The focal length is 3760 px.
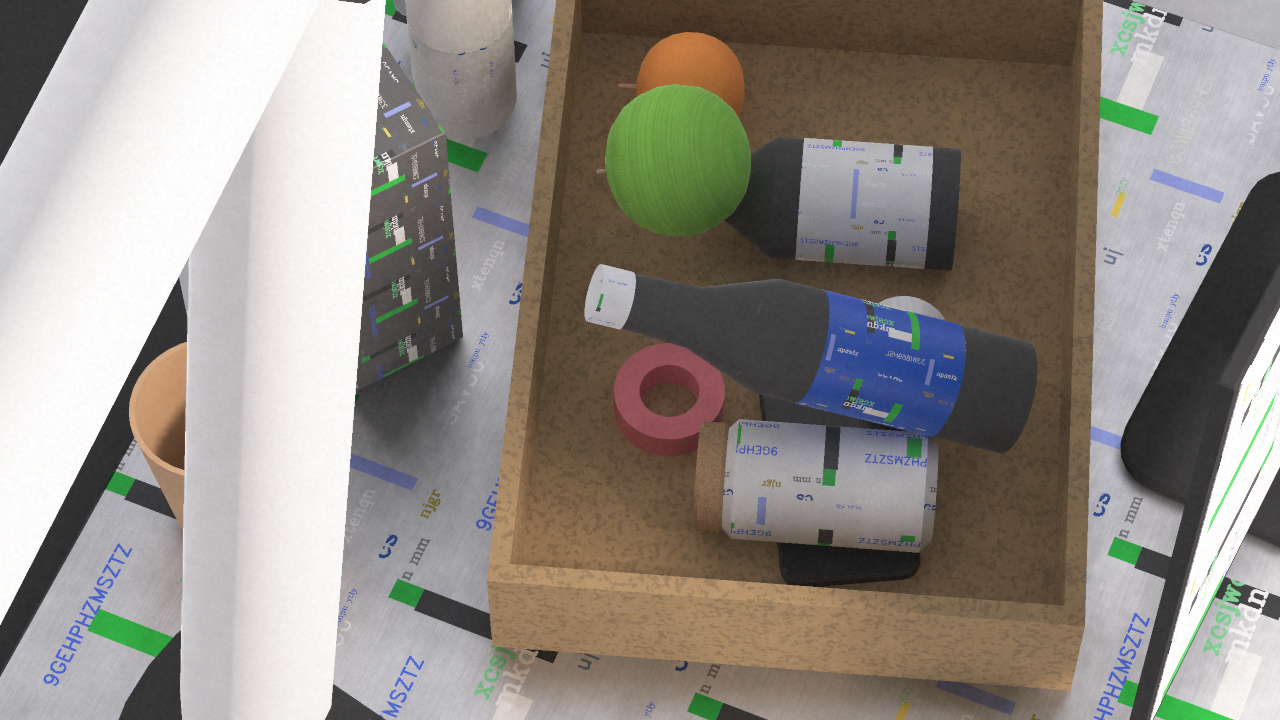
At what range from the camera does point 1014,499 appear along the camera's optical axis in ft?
6.53

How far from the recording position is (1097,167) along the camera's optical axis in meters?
2.01

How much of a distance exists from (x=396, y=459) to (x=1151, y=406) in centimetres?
40.5

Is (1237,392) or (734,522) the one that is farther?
(734,522)

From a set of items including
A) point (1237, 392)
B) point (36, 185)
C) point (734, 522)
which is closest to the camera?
point (36, 185)

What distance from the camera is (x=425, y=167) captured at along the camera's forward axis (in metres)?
1.89

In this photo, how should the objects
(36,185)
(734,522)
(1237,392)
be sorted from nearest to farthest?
(36,185) → (1237,392) → (734,522)

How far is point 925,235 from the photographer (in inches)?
79.35

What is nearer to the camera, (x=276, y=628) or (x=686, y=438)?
(x=276, y=628)

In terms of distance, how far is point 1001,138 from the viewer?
210.7 cm

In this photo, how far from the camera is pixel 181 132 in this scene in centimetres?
123.2

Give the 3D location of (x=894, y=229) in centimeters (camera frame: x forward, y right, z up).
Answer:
(201.5, 13.7, 7.0)

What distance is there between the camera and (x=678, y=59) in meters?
2.06

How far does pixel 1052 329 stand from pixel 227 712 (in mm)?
583

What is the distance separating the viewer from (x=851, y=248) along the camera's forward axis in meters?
2.02

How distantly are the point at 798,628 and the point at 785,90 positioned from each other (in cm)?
36.3

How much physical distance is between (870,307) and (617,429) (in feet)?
0.57

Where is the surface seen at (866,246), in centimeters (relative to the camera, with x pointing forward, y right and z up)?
(202.3, 12.2, 6.1)

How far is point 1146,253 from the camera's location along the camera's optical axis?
207.2cm

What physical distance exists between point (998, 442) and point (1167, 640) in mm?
230

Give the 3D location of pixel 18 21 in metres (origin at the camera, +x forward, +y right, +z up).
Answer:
(2.486, -0.411, 0.224)

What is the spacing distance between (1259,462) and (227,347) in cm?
55.3

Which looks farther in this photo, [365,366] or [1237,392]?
[365,366]
